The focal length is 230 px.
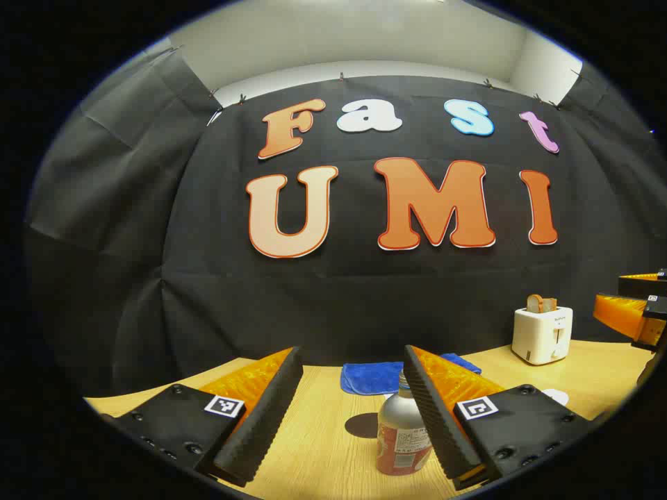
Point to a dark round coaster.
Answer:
(363, 425)

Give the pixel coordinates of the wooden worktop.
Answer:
[319,452]

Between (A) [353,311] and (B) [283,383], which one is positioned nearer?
(B) [283,383]

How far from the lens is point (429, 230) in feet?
1.841

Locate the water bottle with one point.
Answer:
(401,434)

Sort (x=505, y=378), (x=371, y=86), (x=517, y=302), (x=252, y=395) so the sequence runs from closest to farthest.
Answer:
(x=252, y=395), (x=505, y=378), (x=517, y=302), (x=371, y=86)

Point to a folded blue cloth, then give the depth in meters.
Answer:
(372, 378), 0.443 meters

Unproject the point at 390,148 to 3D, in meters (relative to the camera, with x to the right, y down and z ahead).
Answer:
(0.171, -0.364, 0.614)

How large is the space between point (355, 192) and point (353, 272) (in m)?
0.255

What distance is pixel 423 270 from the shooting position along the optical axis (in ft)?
1.827

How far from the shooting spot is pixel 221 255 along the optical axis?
0.635 metres

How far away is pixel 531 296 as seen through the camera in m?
0.443

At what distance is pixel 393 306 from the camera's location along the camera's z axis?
1.833 ft

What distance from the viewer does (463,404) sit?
0.057 meters

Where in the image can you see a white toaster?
[540, 335]

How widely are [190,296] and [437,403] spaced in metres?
0.782

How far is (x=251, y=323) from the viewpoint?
23.64 inches

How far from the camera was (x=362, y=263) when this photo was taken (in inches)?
22.66

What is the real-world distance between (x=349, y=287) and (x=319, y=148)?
502 mm

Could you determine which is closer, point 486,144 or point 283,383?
point 283,383

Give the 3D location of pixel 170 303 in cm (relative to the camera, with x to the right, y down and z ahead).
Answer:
(-60.6, 21.5, 63.5)

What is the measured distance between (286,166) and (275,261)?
349 millimetres
